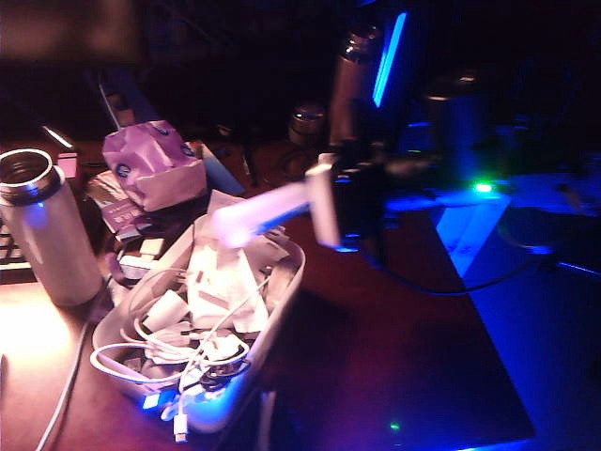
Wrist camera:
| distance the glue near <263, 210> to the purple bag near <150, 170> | 0.26 metres |
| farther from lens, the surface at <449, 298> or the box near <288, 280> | the surface at <449, 298> |
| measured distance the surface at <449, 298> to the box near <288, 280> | 0.24 metres |
